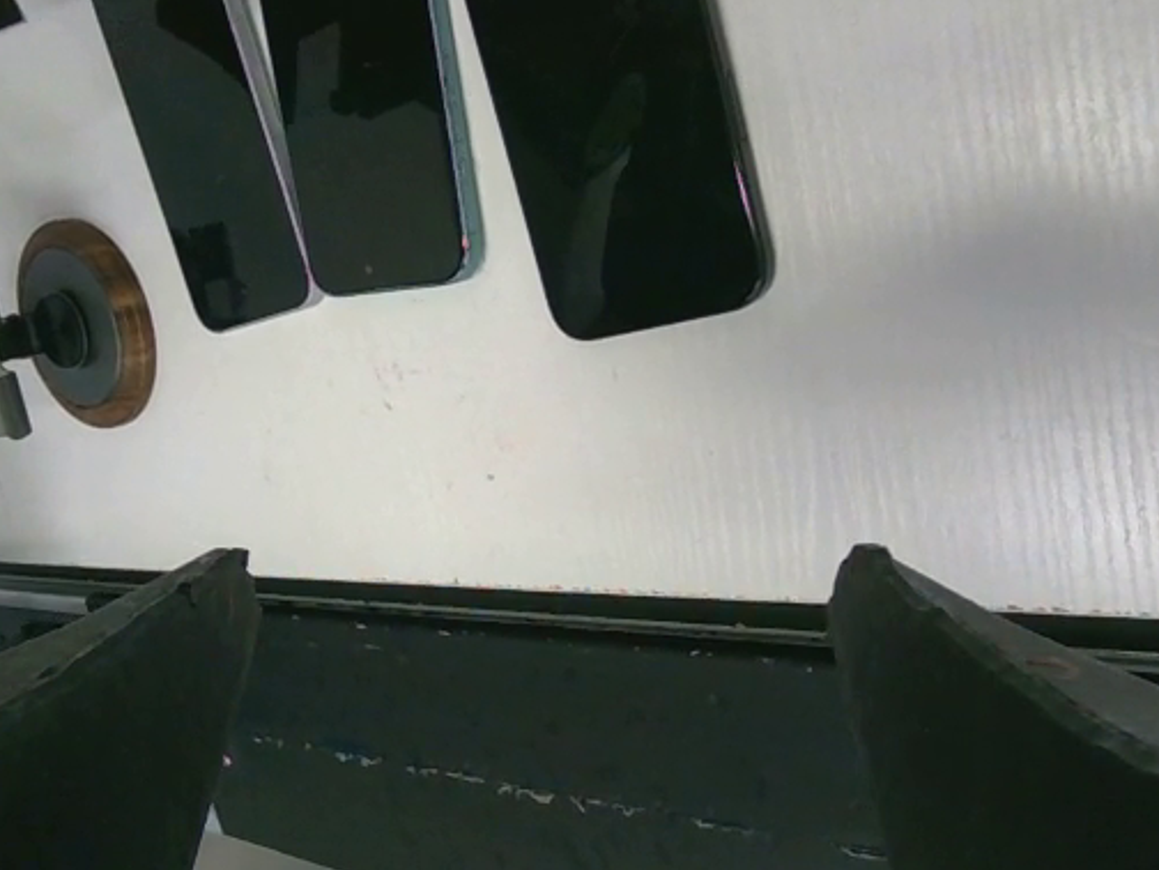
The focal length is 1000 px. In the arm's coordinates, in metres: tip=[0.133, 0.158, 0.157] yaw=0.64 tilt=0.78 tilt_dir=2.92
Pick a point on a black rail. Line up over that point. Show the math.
Black rail: pixel (548, 735)
Going straight down, the gripper lands at: (852, 370)
Gap right in the image ≈ -0.101 m
Gap up in the image ≈ -0.151 m
Image right, in the arm's axes = (cos(yaw), sin(yaw)) = (cos(0.64), sin(0.64)) = (0.802, 0.597)
Image up, in the arm's axes = (-sin(yaw), cos(yaw)) = (-0.597, 0.802)
Move = gap right · image right + gap up · image up = -0.101 · (0.802, 0.597) + (-0.151) · (-0.597, 0.802) = (0.009, -0.181) m
Goal = tip + move = (0.133, 0.158) + (0.009, -0.181) = (0.142, -0.023) m
Length of the move = √(0.009² + (-0.181)²) = 0.181 m
Lined up before the move (within 0.02 m)? 0.181 ≥ 0.02, so no
